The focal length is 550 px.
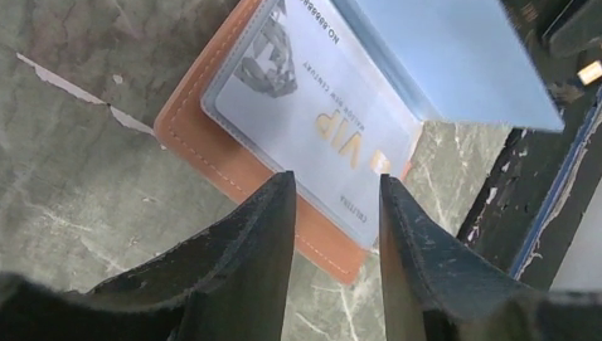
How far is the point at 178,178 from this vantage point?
7.12 inches

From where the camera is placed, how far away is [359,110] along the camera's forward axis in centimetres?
19.7

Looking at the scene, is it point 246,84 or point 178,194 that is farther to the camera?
point 178,194

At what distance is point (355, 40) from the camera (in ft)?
0.62

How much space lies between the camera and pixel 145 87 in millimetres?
165

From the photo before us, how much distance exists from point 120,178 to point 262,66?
5.4 cm

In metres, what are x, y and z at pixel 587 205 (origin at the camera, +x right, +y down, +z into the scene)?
(0.203, 0.025, 0.367)

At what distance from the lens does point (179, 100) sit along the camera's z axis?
0.16 m

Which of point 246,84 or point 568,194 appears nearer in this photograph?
point 246,84

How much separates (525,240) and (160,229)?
238mm

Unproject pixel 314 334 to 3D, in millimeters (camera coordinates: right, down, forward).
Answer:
(7, 70, 242)

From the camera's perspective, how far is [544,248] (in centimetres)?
34.3

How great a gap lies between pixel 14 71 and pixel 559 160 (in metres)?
0.30

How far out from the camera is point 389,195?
4.85 inches

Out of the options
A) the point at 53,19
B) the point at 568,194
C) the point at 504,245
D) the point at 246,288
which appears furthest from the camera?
the point at 568,194

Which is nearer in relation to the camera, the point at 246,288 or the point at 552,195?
the point at 246,288

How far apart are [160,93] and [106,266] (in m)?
0.06

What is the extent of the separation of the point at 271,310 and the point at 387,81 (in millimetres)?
117

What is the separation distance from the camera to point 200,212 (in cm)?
19.0

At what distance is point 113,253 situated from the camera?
6.94 inches

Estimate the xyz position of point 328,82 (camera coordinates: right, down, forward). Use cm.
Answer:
(1.0, -3.0, 18.5)

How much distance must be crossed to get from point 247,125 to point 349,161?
0.157 ft

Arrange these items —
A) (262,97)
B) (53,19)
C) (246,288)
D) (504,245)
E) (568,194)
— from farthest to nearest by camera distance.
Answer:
(568,194)
(504,245)
(262,97)
(53,19)
(246,288)
